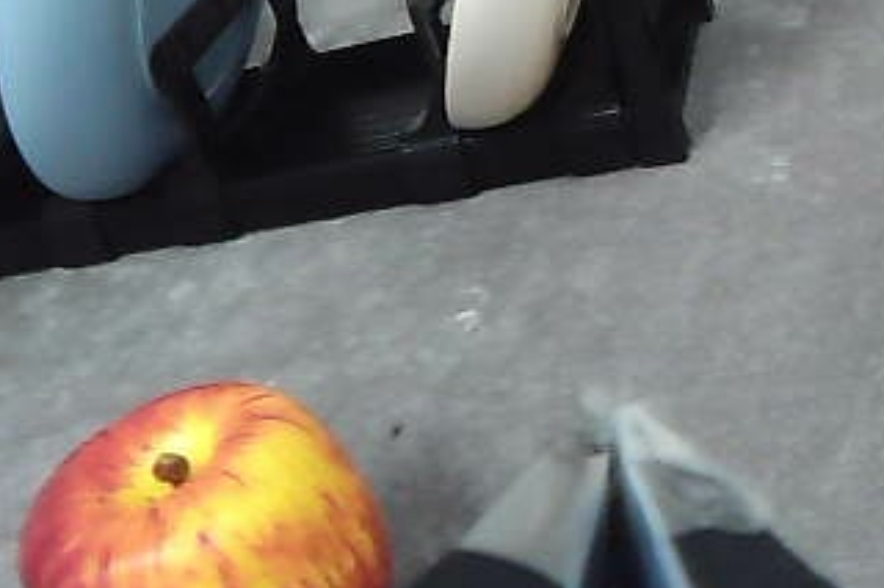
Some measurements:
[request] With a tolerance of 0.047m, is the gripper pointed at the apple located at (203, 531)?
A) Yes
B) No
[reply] B
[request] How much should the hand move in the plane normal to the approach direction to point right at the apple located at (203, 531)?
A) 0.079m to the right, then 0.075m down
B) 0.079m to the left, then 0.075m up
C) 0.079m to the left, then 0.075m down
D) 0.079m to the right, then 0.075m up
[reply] C
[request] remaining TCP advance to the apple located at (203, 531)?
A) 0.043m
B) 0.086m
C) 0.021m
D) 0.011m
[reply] B
